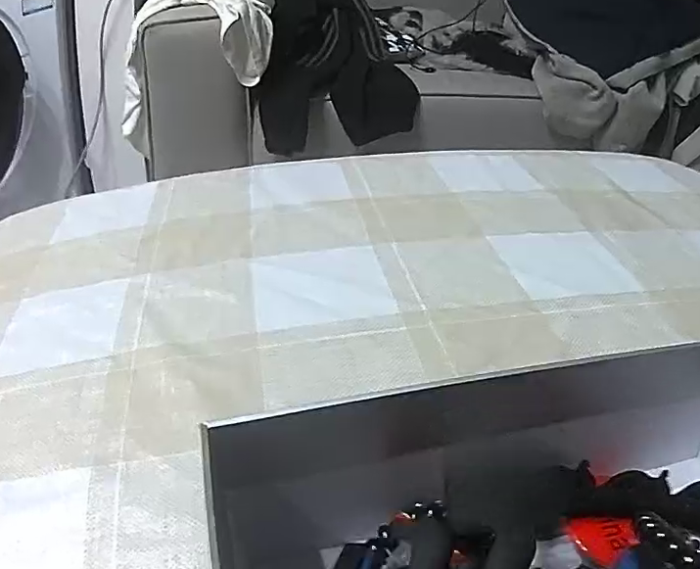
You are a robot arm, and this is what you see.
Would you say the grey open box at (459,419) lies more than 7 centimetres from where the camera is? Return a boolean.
true
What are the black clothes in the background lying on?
They are draped over the grey sofa.
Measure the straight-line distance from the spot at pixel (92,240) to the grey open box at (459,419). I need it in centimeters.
32.1
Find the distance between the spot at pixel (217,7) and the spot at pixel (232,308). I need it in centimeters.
81.4
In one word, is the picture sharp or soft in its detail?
Soft
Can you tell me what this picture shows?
A table with a beige and white checked covering has an open box of small dark and red items on it, with a grey sofa strewn with clothes behind.
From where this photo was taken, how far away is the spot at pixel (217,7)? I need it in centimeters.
93.9
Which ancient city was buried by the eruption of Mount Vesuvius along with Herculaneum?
Pompeii
